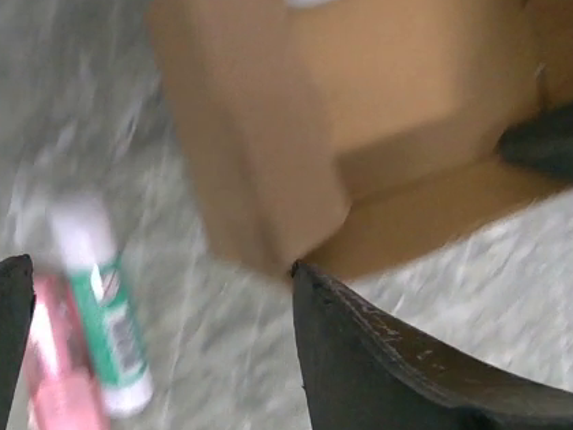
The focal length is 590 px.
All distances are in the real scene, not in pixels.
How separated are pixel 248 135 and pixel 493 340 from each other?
0.764 ft

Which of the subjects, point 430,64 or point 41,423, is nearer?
point 41,423

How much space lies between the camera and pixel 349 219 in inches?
8.89

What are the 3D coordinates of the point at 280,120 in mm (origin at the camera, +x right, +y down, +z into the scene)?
(-2, -27, 172)

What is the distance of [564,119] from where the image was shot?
0.214 m

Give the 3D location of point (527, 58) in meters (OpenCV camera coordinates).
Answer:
(0.104, -0.069, 0.279)

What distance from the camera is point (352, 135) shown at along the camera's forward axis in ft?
0.785

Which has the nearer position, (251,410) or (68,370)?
(68,370)

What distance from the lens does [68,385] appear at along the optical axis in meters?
0.204

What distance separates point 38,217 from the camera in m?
0.197

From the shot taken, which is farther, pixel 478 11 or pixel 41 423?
pixel 478 11

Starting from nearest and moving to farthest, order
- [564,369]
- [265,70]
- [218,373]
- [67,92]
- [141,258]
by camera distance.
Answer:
[265,70]
[67,92]
[141,258]
[218,373]
[564,369]

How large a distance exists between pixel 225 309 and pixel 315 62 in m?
0.106

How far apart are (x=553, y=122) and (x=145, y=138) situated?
5.57 inches

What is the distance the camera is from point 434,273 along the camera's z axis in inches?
12.02

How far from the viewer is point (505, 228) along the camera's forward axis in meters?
0.323

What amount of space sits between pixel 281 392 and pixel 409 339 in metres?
0.187

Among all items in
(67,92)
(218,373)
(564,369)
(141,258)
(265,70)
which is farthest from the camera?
(564,369)

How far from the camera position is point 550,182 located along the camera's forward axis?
0.751 feet

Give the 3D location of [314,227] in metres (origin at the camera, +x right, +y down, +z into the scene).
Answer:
(0.007, 0.004, 0.178)

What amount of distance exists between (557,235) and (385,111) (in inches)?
6.10

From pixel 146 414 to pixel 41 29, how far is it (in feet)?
0.515

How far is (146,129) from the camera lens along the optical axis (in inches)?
8.28
